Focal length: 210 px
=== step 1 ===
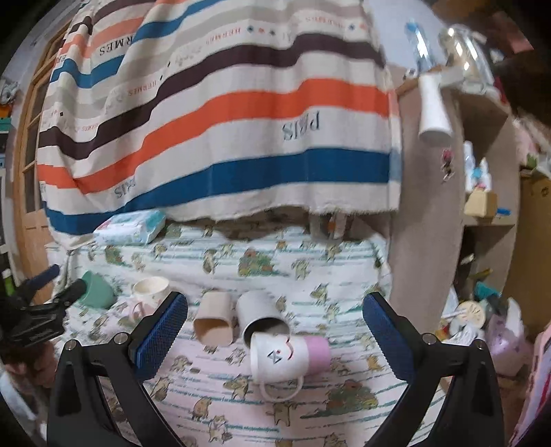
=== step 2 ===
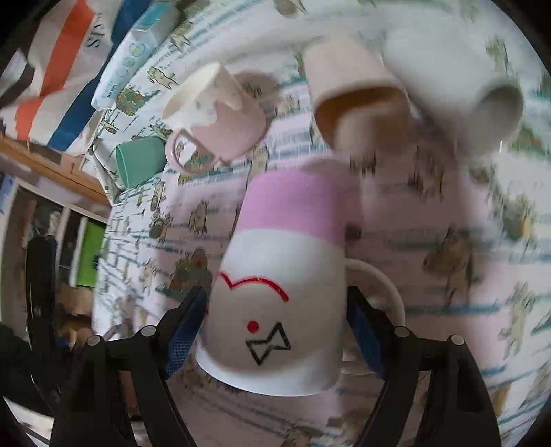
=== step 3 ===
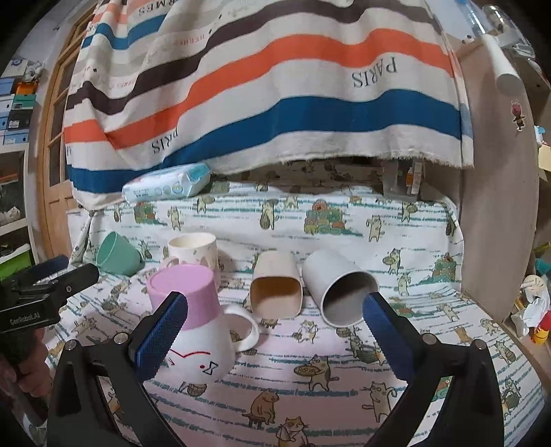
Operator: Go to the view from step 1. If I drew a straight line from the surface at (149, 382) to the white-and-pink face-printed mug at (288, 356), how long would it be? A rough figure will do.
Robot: Approx. 227 mm.
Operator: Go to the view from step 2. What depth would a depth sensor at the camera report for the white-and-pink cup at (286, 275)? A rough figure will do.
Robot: Approx. 92 mm.
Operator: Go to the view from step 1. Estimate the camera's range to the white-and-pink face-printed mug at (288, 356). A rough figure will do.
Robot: Approx. 242 mm.
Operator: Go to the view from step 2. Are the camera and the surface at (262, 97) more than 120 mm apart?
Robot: Yes.
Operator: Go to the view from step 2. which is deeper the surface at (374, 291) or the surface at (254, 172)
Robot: The surface at (254, 172).
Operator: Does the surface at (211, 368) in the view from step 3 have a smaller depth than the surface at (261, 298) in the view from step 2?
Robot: No.
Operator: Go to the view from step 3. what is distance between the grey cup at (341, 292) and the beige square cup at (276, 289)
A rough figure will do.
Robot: Approx. 103 mm.
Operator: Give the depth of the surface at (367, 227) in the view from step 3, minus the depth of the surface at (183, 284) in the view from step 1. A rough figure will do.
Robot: -94 mm.
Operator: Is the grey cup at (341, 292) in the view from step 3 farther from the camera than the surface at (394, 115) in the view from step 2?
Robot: Yes.
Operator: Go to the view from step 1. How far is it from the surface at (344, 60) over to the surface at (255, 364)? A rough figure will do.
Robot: Approx. 536 mm.
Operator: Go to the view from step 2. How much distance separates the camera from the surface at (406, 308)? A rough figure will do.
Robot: Approx. 107 mm.
